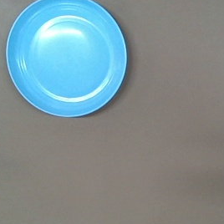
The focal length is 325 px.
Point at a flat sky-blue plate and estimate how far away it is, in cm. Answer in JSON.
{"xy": [66, 56], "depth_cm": 54.6}
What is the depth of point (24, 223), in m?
0.613
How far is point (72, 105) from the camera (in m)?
0.558
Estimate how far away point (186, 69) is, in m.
0.548
